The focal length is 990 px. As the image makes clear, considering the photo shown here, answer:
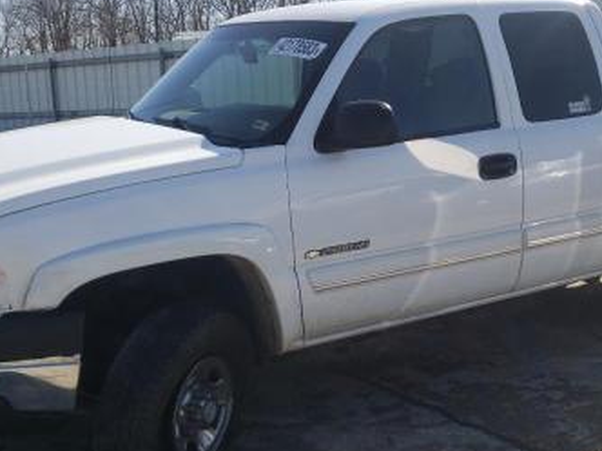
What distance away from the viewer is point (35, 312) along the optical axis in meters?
3.77

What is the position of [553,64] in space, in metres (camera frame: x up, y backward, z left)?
(0.87, -5.38, -1.36)

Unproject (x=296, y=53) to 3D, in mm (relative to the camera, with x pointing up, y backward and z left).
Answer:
(816, -4796, 20)

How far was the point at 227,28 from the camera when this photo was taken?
558 centimetres

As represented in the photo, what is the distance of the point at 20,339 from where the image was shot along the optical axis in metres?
3.72

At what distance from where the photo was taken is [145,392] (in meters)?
3.93

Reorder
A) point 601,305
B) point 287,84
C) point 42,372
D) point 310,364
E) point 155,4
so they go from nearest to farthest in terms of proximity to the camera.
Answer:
point 42,372 < point 287,84 < point 310,364 < point 601,305 < point 155,4

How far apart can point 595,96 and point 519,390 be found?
1.66 metres

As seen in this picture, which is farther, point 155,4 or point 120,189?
point 155,4

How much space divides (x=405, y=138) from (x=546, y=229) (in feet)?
3.43

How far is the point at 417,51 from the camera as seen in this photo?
4909 mm

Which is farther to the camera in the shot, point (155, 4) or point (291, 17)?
point (155, 4)

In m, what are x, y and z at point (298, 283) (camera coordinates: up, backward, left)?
(-0.26, -4.37, 0.01)

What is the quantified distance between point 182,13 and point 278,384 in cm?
6038

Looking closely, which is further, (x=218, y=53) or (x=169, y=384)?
(x=218, y=53)

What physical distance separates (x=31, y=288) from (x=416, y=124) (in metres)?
2.00

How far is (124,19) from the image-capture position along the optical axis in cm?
6398

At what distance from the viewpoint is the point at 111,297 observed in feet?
13.6

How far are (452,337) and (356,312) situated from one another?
76.0 inches

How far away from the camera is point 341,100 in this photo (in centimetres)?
456

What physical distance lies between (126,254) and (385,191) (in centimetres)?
130

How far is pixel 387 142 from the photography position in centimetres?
445

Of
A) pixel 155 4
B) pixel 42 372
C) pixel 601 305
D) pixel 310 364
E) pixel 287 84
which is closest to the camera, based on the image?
pixel 42 372
